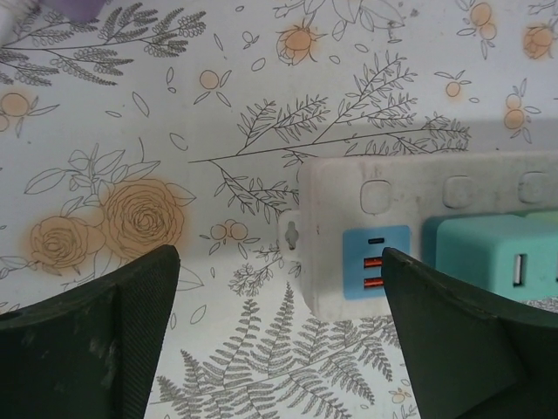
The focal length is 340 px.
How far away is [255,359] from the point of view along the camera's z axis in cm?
19.2

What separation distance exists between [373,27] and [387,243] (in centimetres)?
11.3

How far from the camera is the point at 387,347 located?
204mm

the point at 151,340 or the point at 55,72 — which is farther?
the point at 55,72

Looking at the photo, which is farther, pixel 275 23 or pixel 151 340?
pixel 275 23

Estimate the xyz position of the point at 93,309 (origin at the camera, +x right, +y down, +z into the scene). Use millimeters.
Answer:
(-44, 24, 81)

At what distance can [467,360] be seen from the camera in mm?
80

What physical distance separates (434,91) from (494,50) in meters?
0.042

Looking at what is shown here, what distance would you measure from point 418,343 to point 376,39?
5.89 inches

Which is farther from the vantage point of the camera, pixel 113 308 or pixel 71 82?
pixel 71 82

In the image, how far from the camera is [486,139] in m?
0.195

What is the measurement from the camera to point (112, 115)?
0.537 ft

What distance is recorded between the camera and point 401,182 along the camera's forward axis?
0.159 meters

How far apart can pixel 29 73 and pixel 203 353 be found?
0.163m

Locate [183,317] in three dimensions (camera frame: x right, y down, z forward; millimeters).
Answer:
(-49, 57, 182)

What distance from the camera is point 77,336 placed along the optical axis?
0.246 ft

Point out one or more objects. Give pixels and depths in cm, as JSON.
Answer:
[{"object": "teal plug", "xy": [488, 257], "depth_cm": 12.2}]

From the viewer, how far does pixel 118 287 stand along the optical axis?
0.095 metres
